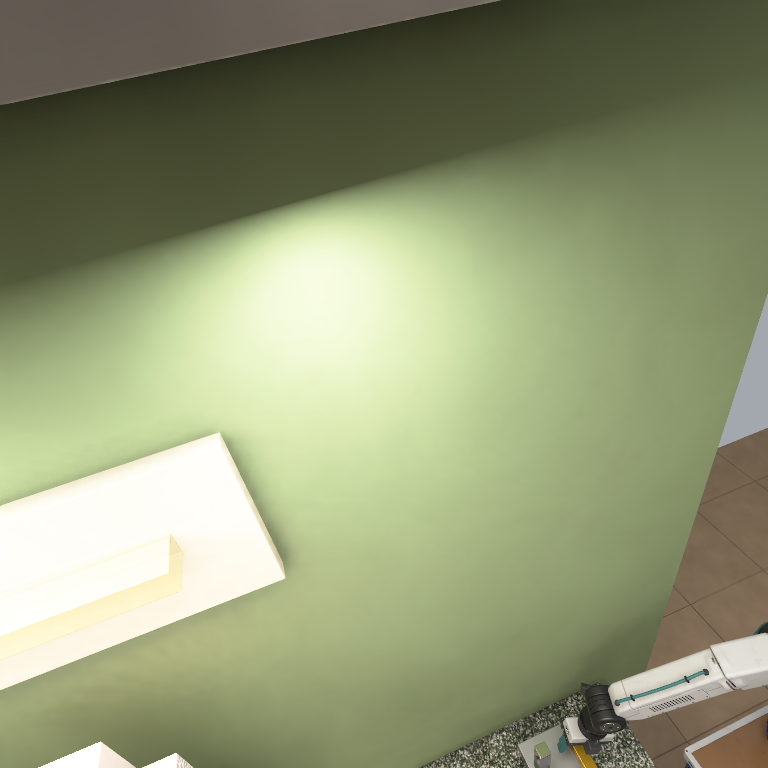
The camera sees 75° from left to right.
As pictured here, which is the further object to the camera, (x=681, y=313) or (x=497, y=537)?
(x=497, y=537)

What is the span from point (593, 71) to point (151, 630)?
0.884 m

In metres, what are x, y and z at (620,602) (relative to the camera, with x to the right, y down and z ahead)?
(0.586, 0.541, 1.230)

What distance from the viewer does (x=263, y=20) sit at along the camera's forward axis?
36.5 centimetres

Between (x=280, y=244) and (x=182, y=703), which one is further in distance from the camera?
(x=182, y=703)

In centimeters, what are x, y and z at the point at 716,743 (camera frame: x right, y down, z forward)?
(92.4, 99.9, 138.0)

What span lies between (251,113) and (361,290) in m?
0.203

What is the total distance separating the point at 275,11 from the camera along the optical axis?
14.34 inches

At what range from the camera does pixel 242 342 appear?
54.7cm

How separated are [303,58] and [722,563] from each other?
312.8 centimetres

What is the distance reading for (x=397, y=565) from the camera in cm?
85.5

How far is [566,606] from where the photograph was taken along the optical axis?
1.146m

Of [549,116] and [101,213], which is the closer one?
[101,213]

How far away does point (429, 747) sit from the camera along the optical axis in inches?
52.39

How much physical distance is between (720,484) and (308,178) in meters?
3.395

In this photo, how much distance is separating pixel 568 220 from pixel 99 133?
494mm

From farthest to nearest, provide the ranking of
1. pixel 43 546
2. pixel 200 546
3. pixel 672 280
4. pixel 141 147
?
pixel 672 280
pixel 200 546
pixel 43 546
pixel 141 147

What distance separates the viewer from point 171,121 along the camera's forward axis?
1.381 ft

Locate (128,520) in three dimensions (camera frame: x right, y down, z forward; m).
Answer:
(-0.302, 0.162, 0.588)

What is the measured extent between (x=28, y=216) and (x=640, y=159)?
639 millimetres

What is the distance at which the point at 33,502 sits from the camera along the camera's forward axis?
0.553 meters

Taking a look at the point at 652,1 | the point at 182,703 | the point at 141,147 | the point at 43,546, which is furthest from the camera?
the point at 182,703

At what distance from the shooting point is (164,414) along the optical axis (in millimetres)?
563
